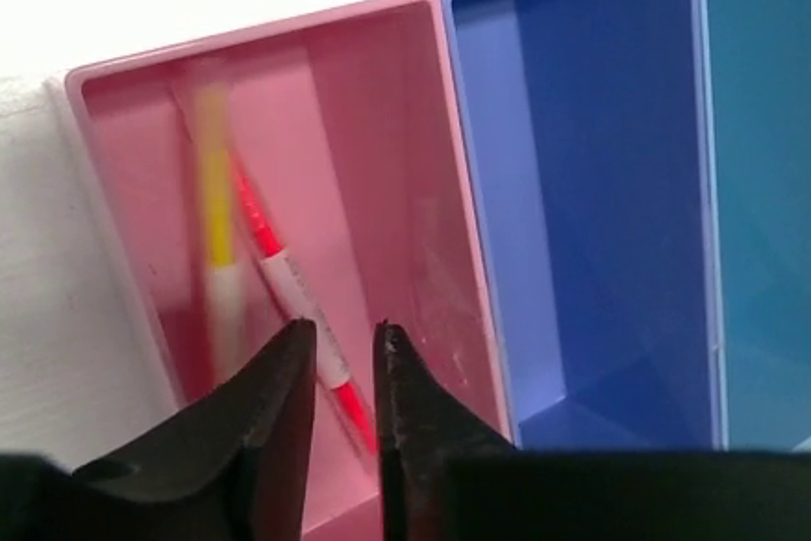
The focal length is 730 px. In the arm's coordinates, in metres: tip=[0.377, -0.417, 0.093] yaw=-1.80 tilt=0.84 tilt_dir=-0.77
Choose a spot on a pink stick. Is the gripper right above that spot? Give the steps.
Pink stick: pixel (276, 251)
Spot straight below the gripper: (230, 274)
Gap right in the image ≈ 0.014 m
Gap up in the image ≈ 0.005 m
Image right, in the arm's axes = (cos(yaw), sin(yaw)) = (cos(-1.80), sin(-1.80)) = (-0.227, -0.974)
Image up, in the arm's axes = (-sin(yaw), cos(yaw)) = (0.974, -0.227)
Move = gap right · image right + gap up · image up = 0.014 · (-0.227, -0.974) + 0.005 · (0.974, -0.227) = (0.002, -0.015) m
Goal = tip + move = (0.377, -0.417) + (0.002, -0.015) = (0.379, -0.432) m
Length of the move = √(0.002² + (-0.015)²) = 0.015 m
Lined up (within 0.02 m)? 0.015 < 0.02, so yes
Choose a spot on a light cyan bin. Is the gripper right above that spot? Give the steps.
Light cyan bin: pixel (791, 139)
Spot straight below the gripper: (230, 274)
Gap right in the image ≈ 0.183 m
Gap up in the image ≈ 0.037 m
Image right, in the arm's axes = (cos(yaw), sin(yaw)) = (cos(-1.80), sin(-1.80)) = (-0.227, -0.974)
Image up, in the arm's axes = (-sin(yaw), cos(yaw)) = (0.974, -0.227)
Move = gap right · image right + gap up · image up = 0.183 · (-0.227, -0.974) + 0.037 · (0.974, -0.227) = (-0.006, -0.187) m
Goal = tip + move = (0.377, -0.417) + (-0.006, -0.187) = (0.371, -0.604) m
Length of the move = √((-0.006)² + (-0.187)²) = 0.187 m
Lined up (within 0.02 m)? 0.187 ≥ 0.02, so no
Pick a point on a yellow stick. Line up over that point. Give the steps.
Yellow stick: pixel (217, 206)
Spot straight below the gripper: (230, 274)
Gap right in the image ≈ -0.004 m
Gap up in the image ≈ 0.020 m
Image right, in the arm's axes = (cos(yaw), sin(yaw)) = (cos(-1.80), sin(-1.80)) = (-0.227, -0.974)
Image up, in the arm's axes = (-sin(yaw), cos(yaw)) = (0.974, -0.227)
Move = gap right · image right + gap up · image up = -0.004 · (-0.227, -0.974) + 0.020 · (0.974, -0.227) = (0.020, -0.001) m
Goal = tip + move = (0.377, -0.417) + (0.020, -0.001) = (0.397, -0.418) m
Length of the move = √(0.020² + (-0.001)²) = 0.02002 m
Lined up before moving (within 0.02 m)? 0.02002 ≥ 0.02, so no
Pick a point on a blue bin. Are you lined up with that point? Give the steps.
Blue bin: pixel (587, 176)
Spot straight below the gripper: (230, 274)
Gap right in the image ≈ 0.110 m
Gap up in the image ≈ 0.025 m
Image right, in the arm's axes = (cos(yaw), sin(yaw)) = (cos(-1.80), sin(-1.80)) = (-0.227, -0.974)
Image up, in the arm's axes = (-sin(yaw), cos(yaw)) = (0.974, -0.227)
Move = gap right · image right + gap up · image up = 0.110 · (-0.227, -0.974) + 0.025 · (0.974, -0.227) = (-0.001, -0.113) m
Goal = tip + move = (0.377, -0.417) + (-0.001, -0.113) = (0.376, -0.530) m
Length of the move = √((-0.001)² + (-0.113)²) = 0.113 m
Lined up (within 0.02 m)? 0.113 ≥ 0.02, so no
